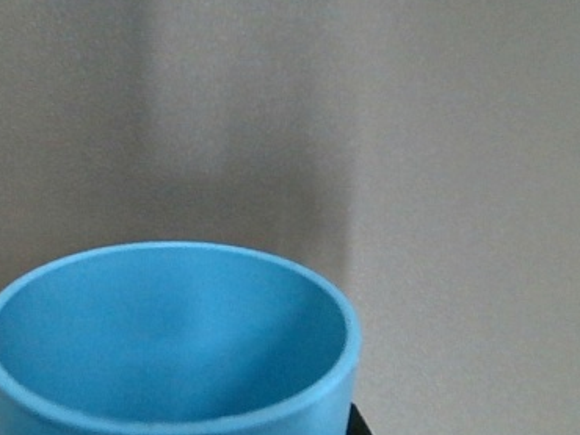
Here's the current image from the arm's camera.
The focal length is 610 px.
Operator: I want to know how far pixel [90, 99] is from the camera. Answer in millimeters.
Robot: 157 mm
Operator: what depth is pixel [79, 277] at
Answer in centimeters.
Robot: 14.3 cm
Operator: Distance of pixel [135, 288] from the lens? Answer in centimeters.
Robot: 15.1 cm
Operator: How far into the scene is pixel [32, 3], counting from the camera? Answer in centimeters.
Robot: 14.9 cm
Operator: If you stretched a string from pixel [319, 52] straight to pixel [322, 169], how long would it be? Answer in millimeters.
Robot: 33 mm
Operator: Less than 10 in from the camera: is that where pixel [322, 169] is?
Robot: yes
